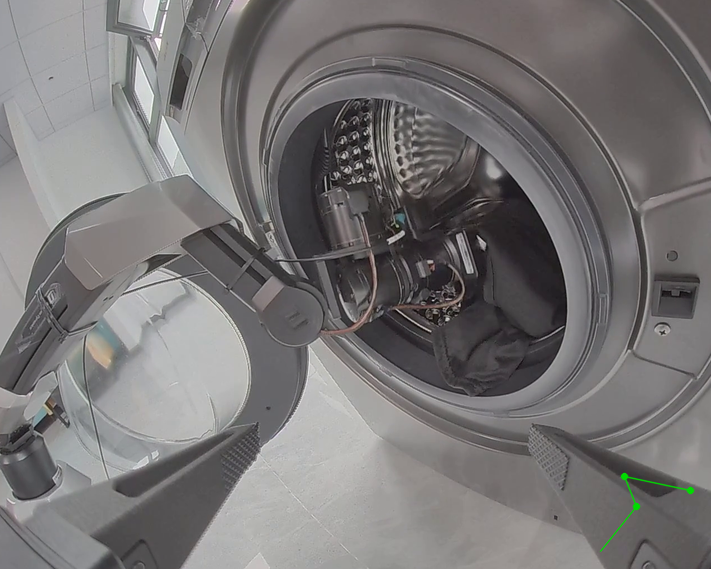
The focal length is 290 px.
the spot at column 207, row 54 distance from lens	20.8 centimeters.
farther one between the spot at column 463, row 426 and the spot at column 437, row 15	The spot at column 463, row 426.
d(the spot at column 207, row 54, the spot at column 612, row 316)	36.6 centimeters.
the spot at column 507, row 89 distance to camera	9.7 centimeters.
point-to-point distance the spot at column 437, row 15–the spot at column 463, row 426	36.6 centimeters.
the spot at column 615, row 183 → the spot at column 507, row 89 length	6.0 centimeters.
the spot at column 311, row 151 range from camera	26.5 centimeters.
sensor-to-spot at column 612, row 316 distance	11.4 centimeters.
